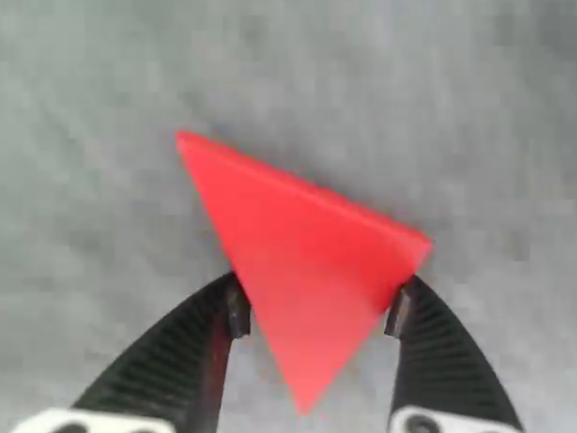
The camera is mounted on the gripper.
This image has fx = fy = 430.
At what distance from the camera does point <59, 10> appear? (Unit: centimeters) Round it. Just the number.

9

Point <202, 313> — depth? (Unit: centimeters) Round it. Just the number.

10

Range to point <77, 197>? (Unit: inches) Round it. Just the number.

4

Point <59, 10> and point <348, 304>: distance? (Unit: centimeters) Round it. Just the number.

10

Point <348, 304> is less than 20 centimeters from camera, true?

Yes.

